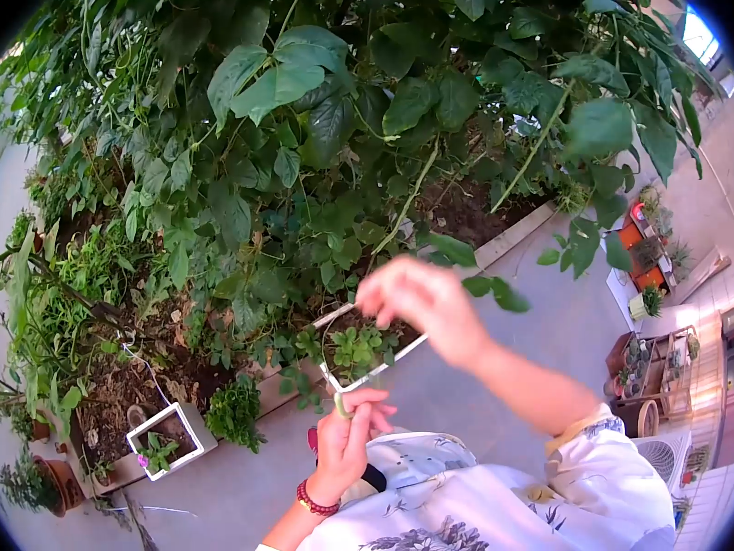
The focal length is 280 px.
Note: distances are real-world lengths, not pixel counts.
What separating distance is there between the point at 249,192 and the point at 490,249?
1.546 metres

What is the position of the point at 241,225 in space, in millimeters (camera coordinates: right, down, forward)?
(-191, -77, 395)

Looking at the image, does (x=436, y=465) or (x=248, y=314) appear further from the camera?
(x=248, y=314)

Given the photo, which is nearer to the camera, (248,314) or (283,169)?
(283,169)

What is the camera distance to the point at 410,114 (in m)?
0.307

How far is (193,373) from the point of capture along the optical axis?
3.837 ft

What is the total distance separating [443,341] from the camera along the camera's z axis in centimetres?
24.6

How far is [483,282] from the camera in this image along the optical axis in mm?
492

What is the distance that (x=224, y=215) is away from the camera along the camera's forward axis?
40.2cm

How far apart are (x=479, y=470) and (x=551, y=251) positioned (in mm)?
350

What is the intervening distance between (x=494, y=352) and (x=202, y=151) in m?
0.520

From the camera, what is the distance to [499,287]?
0.459 m

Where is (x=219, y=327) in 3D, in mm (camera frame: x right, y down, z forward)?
(-738, 254, 1260)

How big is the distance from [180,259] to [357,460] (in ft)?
1.401

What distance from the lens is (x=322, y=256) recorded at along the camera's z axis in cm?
76.9

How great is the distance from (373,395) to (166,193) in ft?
1.566

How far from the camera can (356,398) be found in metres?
0.285

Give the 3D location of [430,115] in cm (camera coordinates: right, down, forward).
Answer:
(8.9, -22.6, 34.5)

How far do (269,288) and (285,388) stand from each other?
606mm

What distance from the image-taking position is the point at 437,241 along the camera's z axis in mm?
495
